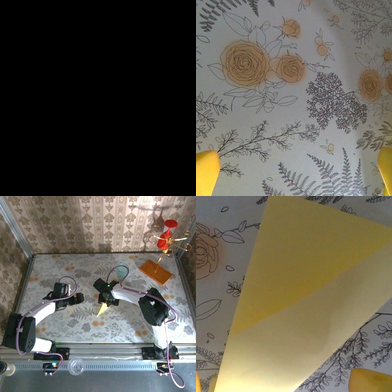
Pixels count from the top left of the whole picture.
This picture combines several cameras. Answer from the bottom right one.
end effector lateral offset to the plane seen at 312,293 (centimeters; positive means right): +2.0
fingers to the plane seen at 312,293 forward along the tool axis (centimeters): 2.8
